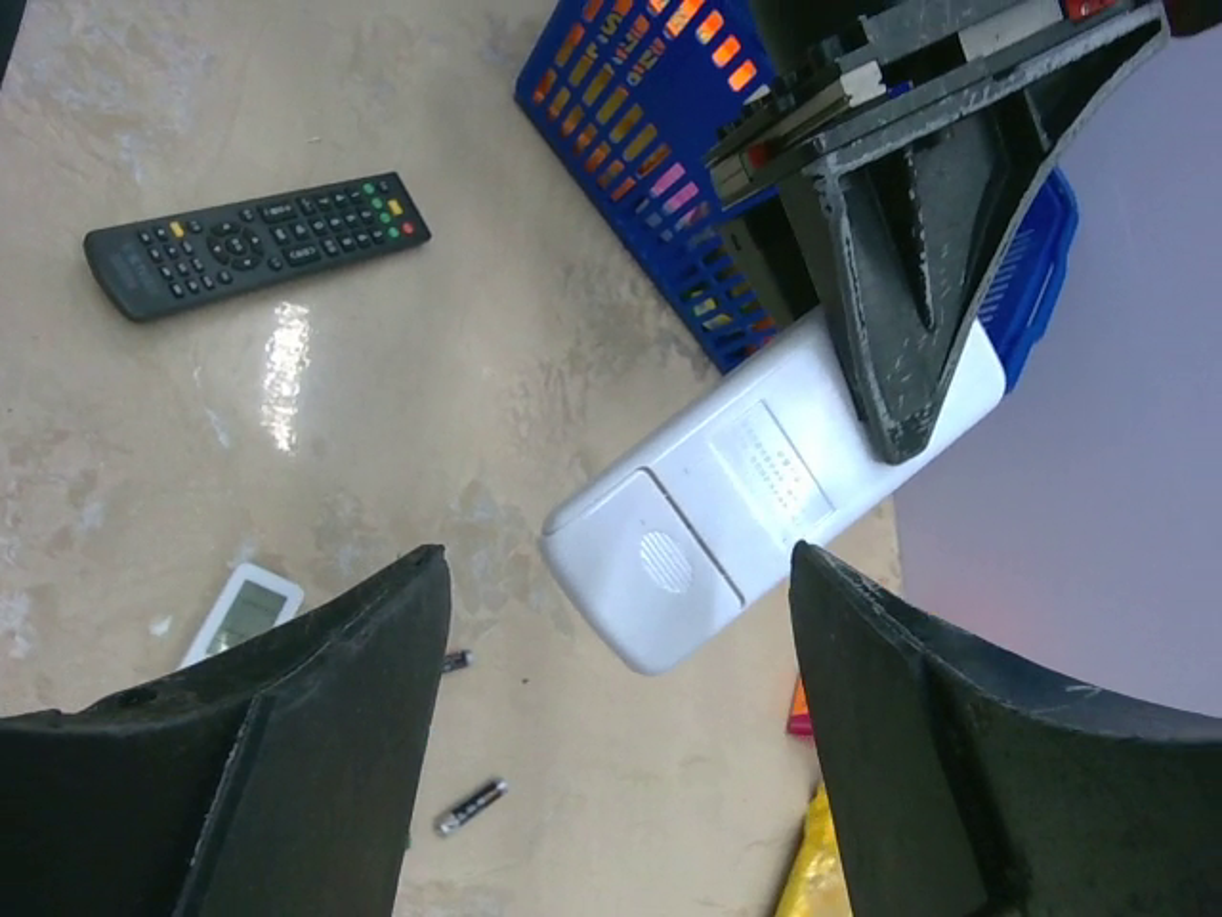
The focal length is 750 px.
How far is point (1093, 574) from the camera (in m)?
0.578
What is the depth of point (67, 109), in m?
0.378
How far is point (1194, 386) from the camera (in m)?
0.545
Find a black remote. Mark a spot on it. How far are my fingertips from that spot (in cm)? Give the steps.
Where the fingertips would meet: at (619, 560), depth ≈ 14.9 cm
Black remote: at (193, 258), depth ≈ 37.4 cm
Forward = object depth - fingertip depth = 37.4 - 14.9 = 22.5 cm
Right of the fingertips ≈ -21.6 cm
Down from the fingertips ≈ -12.4 cm
Total distance = √(forward² + right² + down²) = √(22.5² + (-21.6)² + (-12.4)²) = 33.6 cm
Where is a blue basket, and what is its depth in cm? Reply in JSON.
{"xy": [631, 85], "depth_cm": 48.6}
